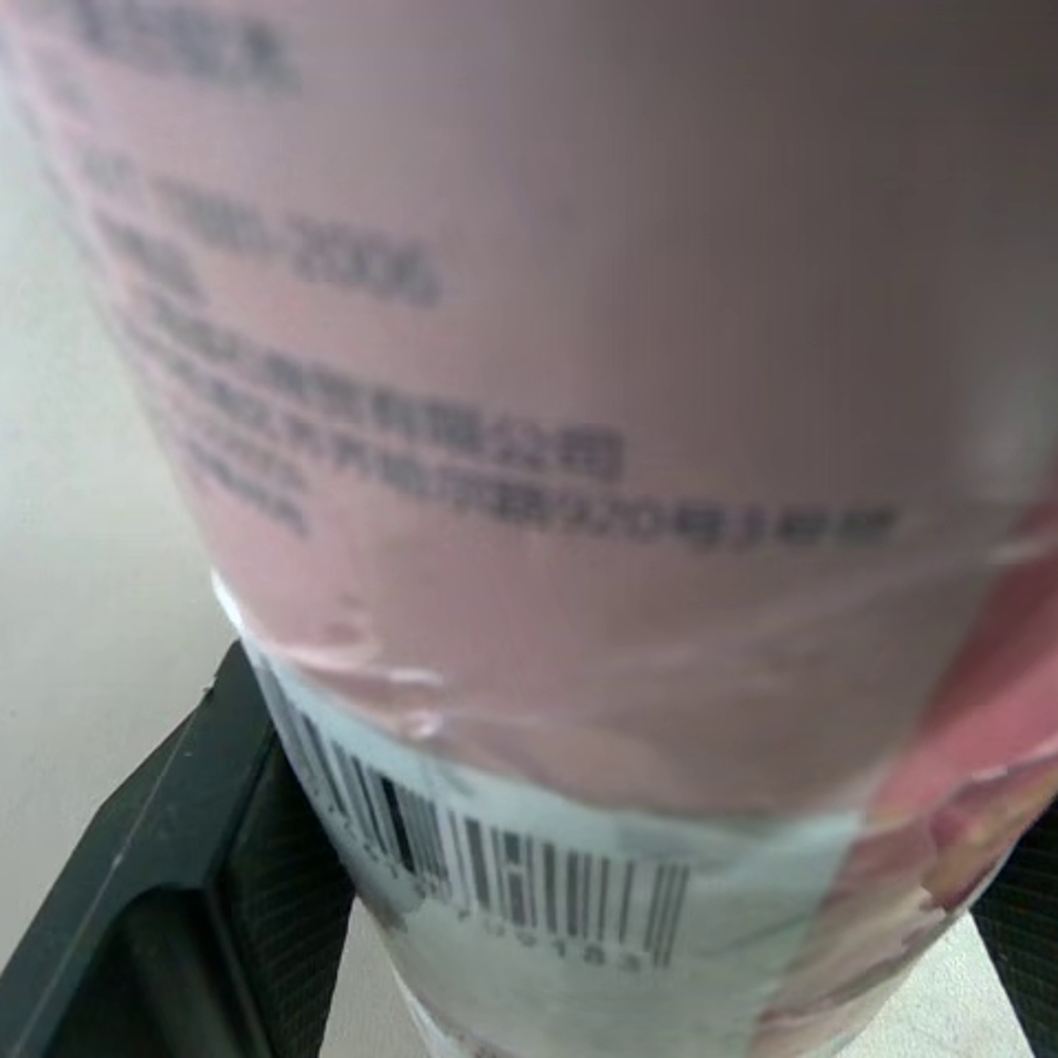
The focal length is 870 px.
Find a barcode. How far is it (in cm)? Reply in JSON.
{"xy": [523, 880], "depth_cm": 5.5}
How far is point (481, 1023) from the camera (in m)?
0.069
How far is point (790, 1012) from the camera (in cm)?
6.4
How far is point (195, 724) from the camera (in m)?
0.067
